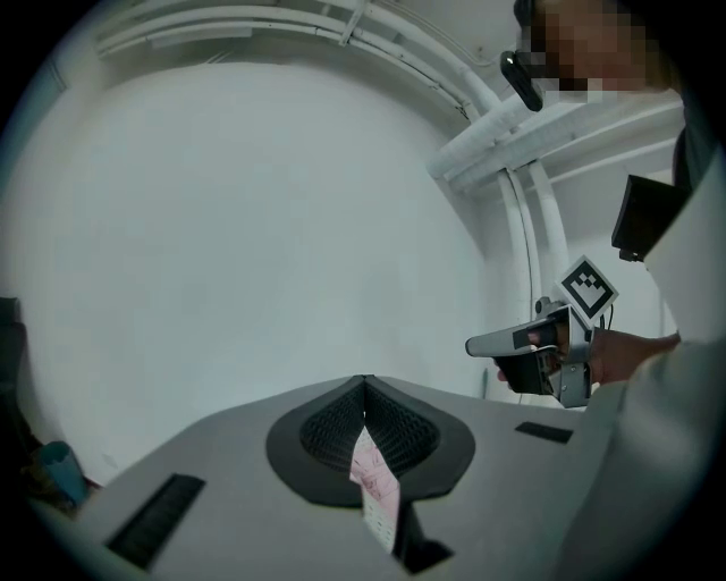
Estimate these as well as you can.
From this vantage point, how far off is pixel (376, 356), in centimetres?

Approximately 54.8 centimetres

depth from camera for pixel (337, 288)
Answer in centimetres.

Approximately 50.7 centimetres

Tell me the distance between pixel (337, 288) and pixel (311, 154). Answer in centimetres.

Approximately 46.9 centimetres

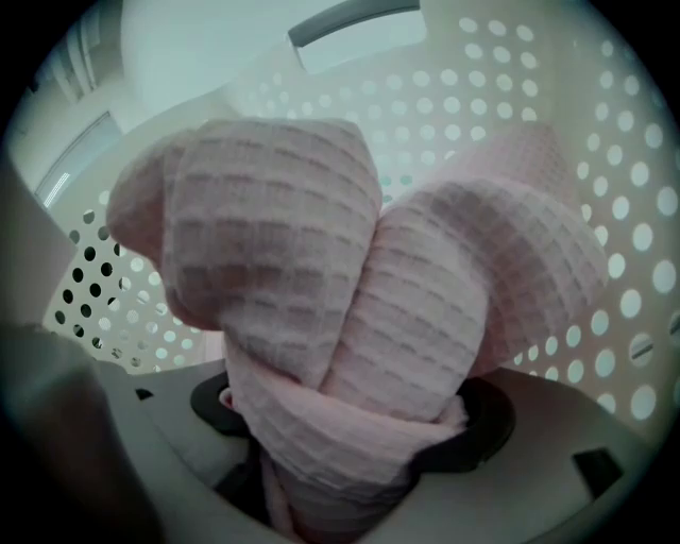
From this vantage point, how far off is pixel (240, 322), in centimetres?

Approximately 6.1 centimetres

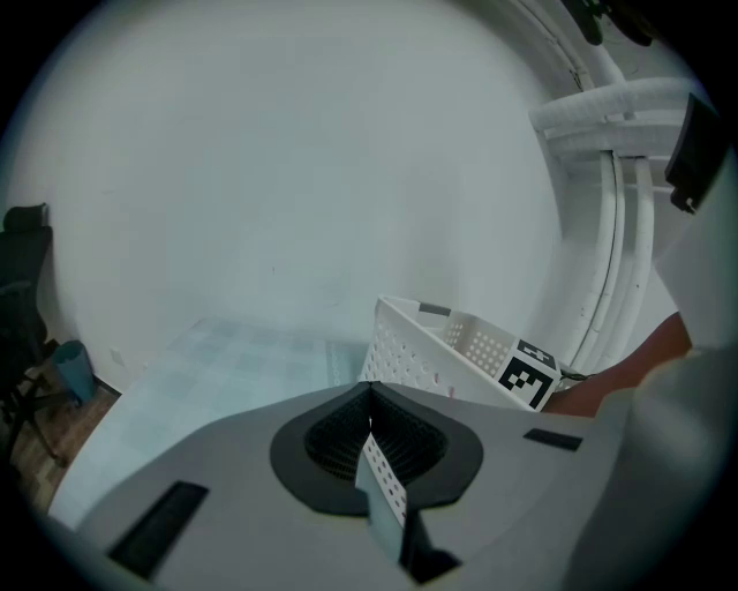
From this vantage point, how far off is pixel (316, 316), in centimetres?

Approximately 42.5 centimetres

